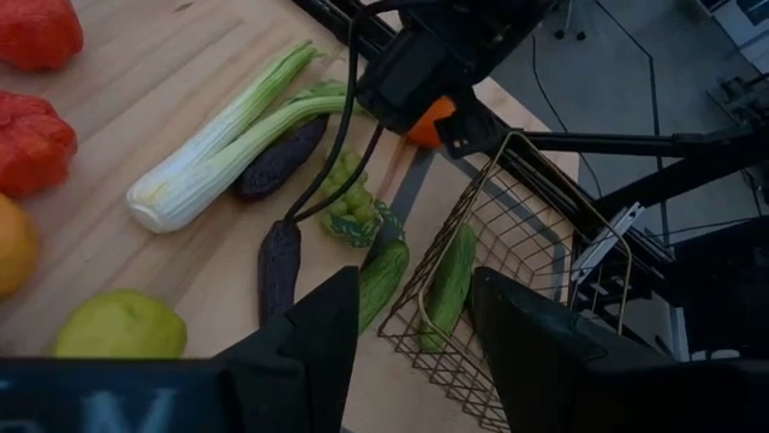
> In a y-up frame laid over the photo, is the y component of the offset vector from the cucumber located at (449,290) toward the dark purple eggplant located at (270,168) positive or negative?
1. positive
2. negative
1
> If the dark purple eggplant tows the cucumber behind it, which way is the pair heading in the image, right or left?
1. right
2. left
2
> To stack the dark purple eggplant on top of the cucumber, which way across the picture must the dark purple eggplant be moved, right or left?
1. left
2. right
2
